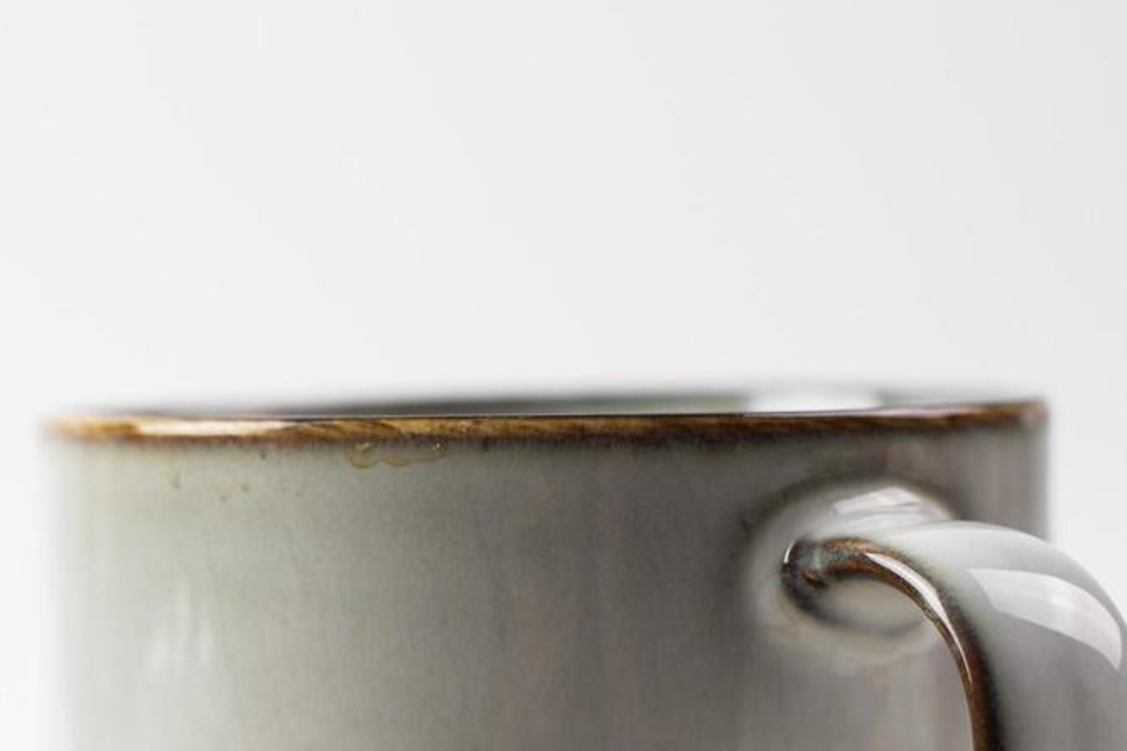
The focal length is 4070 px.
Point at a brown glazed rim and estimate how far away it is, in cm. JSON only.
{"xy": [571, 414], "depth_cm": 38.2}
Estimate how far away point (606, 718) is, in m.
0.371
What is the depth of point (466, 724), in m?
0.373
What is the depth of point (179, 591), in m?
0.386
